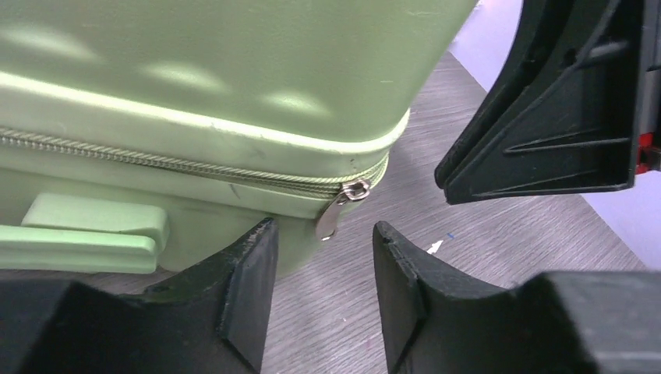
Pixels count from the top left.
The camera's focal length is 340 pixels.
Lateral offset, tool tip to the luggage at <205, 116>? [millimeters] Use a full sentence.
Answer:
Centering the tool tip on the luggage at <205, 116> calls for a sideways translation of 34 millimeters left.
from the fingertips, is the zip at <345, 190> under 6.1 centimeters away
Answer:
yes
